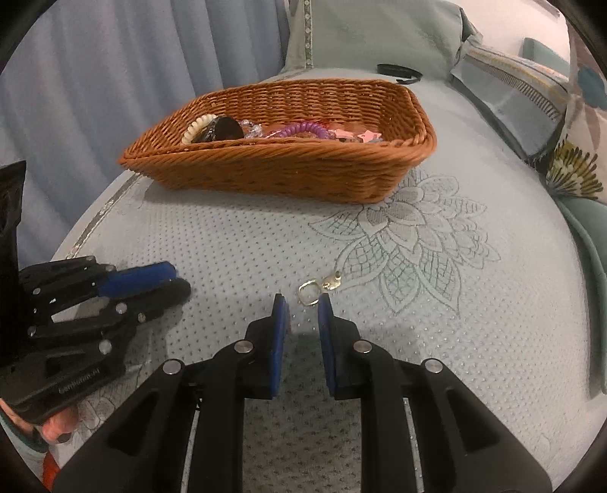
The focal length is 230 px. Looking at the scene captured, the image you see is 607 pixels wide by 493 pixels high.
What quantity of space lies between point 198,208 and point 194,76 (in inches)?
24.23

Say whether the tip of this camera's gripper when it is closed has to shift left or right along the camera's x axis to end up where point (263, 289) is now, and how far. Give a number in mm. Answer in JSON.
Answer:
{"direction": "left", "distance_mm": 25}

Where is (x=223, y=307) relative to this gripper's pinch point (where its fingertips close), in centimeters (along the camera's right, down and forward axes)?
(-5.0, 0.1, 0.3)

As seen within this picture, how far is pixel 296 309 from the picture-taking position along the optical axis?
0.128m

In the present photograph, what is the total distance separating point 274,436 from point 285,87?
0.336m

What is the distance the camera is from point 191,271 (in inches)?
6.02

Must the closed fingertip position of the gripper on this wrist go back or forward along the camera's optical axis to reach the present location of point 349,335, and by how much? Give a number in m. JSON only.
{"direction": "back", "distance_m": 0.041}

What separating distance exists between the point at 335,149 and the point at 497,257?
0.473ft

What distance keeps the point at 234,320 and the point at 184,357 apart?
0.130 feet

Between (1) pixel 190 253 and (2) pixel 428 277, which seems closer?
(2) pixel 428 277

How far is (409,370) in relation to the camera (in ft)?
0.227

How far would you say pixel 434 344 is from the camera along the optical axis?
104mm

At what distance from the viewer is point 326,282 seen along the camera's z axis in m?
0.137

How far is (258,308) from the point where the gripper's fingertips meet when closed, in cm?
2.7

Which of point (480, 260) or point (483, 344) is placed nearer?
point (483, 344)

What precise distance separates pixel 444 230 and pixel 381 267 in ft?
0.208

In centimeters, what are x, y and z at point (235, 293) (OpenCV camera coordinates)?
(-4.2, 3.0, 13.8)

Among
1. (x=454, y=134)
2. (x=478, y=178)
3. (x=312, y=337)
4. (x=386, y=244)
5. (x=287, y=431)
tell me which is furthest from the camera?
(x=454, y=134)

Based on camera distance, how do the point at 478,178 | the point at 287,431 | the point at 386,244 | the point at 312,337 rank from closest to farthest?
the point at 287,431 → the point at 312,337 → the point at 386,244 → the point at 478,178

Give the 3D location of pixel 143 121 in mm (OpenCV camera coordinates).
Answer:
(-389, -302, 407)

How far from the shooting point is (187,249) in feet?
0.544

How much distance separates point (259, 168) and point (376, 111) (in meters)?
0.174

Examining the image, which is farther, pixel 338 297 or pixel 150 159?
pixel 150 159

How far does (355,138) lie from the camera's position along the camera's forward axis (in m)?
0.192

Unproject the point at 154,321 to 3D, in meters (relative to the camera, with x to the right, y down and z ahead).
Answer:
(-0.102, 0.052, 0.130)

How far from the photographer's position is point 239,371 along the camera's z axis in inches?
2.66

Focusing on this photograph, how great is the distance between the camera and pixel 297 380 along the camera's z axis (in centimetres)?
10.3
